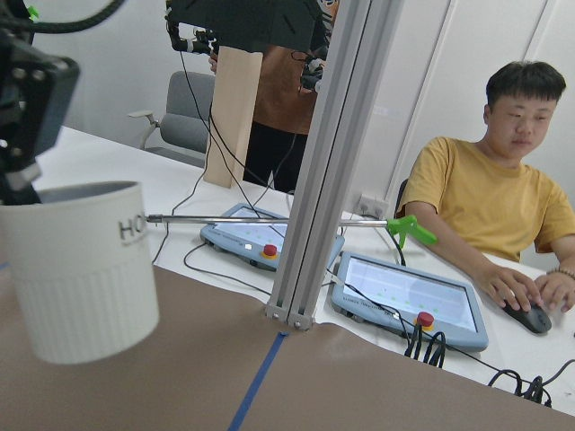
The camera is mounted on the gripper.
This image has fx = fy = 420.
Which of point 334,277 and point 527,130 is at the front, depth-wise? Answer in a sentence. The closer one is point 334,277.
Which of point 190,286 and point 286,91 is at the front, depth-wise? Answer in a sentence. The closer one is point 190,286.
Which of point 412,308 and point 212,286 is at the front, depth-wise? Answer in a sentence. The closer one is point 212,286.
what is distance of point 305,164 to the camera
Tell me briefly. 493 millimetres or so.
